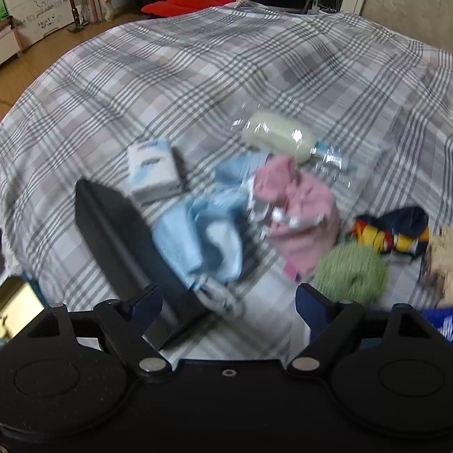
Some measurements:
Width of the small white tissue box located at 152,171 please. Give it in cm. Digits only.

4.9

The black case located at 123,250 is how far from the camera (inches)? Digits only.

7.1

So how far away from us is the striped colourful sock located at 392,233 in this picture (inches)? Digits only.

8.1

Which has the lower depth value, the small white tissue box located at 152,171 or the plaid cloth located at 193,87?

small white tissue box

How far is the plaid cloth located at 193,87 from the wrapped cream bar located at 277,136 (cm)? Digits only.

14.4

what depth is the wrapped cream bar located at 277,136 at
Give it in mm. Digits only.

278

